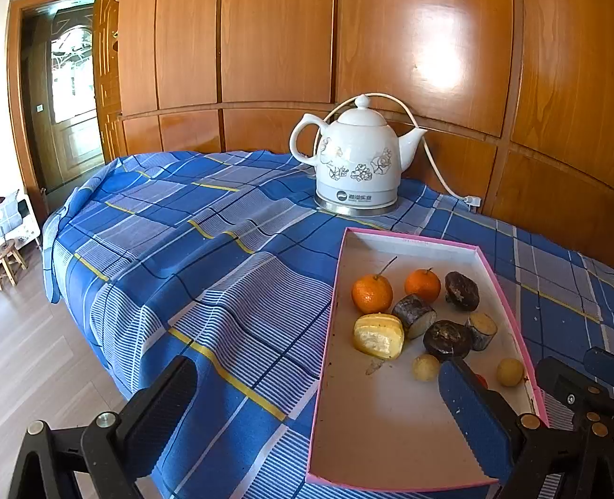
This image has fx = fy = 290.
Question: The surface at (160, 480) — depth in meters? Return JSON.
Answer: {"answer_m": 0.151}

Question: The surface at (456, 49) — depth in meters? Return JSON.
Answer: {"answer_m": 0.415}

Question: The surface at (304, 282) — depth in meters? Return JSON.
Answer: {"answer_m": 0.333}

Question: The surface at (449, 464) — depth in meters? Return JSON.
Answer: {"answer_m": 0.149}

